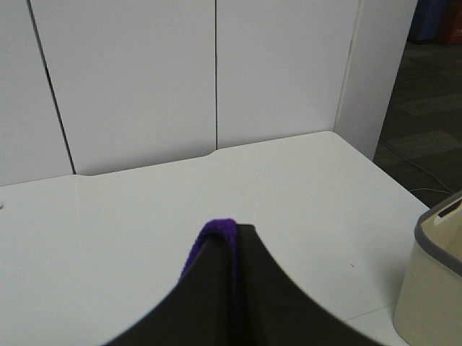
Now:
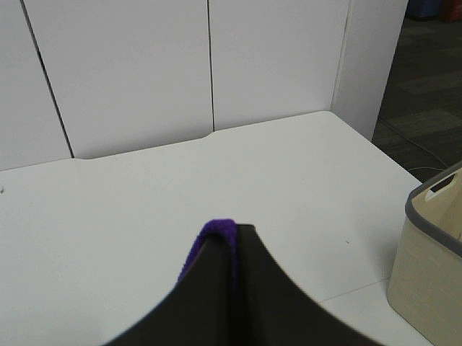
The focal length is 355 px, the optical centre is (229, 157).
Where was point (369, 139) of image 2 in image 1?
[372, 160]
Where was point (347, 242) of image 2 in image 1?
[352, 265]
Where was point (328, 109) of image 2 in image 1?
[331, 129]
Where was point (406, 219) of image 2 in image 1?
[415, 243]
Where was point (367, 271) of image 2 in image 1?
[373, 296]
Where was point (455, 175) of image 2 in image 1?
[461, 200]
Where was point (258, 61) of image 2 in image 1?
[263, 81]
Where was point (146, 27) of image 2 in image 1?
[153, 46]
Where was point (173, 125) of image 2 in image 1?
[176, 142]
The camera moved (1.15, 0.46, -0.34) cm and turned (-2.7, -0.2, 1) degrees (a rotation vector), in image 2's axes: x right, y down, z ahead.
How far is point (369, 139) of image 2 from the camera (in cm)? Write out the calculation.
Same point in image 1: (372, 160)
Lens distortion: small
Corrected for the turn = (372, 160) rotated by (2.7, 0.2, -1) degrees = (373, 141)
Shift in x = 373 − 369 = 4 px, too small to triangulate
Depth by eye ≈ 132.4 cm
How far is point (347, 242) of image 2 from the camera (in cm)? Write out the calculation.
Same point in image 1: (352, 265)
Lens distortion: small
Corrected for the turn = (352, 265) rotated by (2.7, 0.2, -1) degrees = (353, 245)
Shift in x = 353 − 347 = 6 px, too small to triangulate
Depth by eye ≈ 65.2 cm
